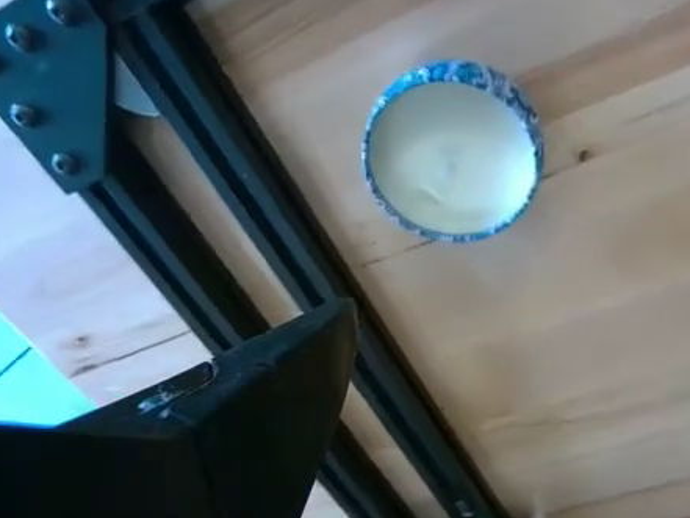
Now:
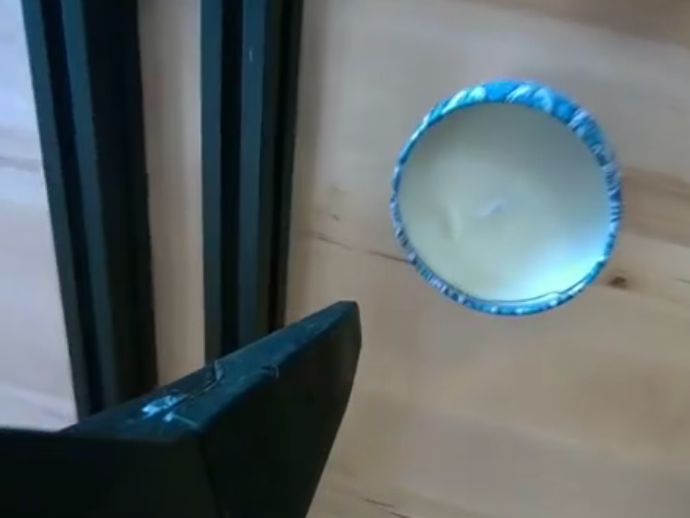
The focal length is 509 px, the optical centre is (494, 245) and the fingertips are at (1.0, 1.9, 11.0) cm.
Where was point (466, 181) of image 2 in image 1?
[421, 162]
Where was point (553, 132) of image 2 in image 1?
[442, 91]
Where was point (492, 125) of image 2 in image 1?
[407, 114]
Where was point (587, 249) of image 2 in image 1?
[522, 150]
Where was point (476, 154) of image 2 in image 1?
[414, 140]
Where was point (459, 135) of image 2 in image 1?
[393, 135]
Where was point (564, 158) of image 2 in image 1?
[464, 103]
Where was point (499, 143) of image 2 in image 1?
[421, 122]
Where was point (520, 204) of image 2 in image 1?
[462, 151]
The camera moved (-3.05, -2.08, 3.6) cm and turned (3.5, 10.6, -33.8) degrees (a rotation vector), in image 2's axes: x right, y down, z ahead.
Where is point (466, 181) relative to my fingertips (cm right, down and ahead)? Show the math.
In image 1: (421, 162)
Lens distortion: small
Without the rotation = (421, 162) rotated by (-3.5, -10.6, 33.8) degrees = (380, 135)
Parallax in x = 380 − 466 = -86 px
Pixels from centre = 380 − 494 = -114 px
Depth = (focal length × move right − pixels from centre × move ahead) ÷ parallax = (509 × (-3.05) − (-114) × 3.6) ÷ (-86) = (-1552.45 − (-410.4)) ÷ (-86) = -1142.05 ÷ (-86) = 13.3 cm
Right of the camera = (x − centre x) × depth ÷ focal length = (466 − 494) × 13.3 ÷ 509 = -0.7 cm
Down from the camera = (y − centre y) × depth ÷ focal length = (181 − 245) × 13.3 ÷ 509 = -1.7 cm
Offset = (right, down, depth) − fingertips = (-0.7, -1.7, 13.3) − (1.0, 1.9, 11.0) = (-1.7, -3.6, 2.3) cm
Between the fingers? no
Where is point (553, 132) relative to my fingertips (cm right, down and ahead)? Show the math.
In image 1: (442, 91)
Lens distortion: small
Without the rotation = (442, 91) rotated by (-3.5, -10.6, 33.8) degrees = (439, 90)
Parallax in x = 439 − 553 = -114 px
Pixels from centre = 439 − 494 = -55 px
Depth = (focal length × move right − pixels from centre × move ahead) ÷ parallax = (509 × (-3.05) − (-55) × 3.6) ÷ (-114) = (-1552.45 − (-198)) ÷ (-114) = -1354.45 ÷ (-114) = 11.9 cm
Right of the camera = (x − centre x) × depth ÷ focal length = (553 − 494) × 11.9 ÷ 509 = 1.4 cm
Down from the camera = (y − centre y) × depth ÷ focal length = (132 − 245) × 11.9 ÷ 509 = -2.6 cm
Offset = (right, down, depth) − fingertips = (1.4, -2.6, 11.9) − (1.0, 1.9, 11.0) = (0.4, -4.5, 0.9) cm
Between the fingers? no
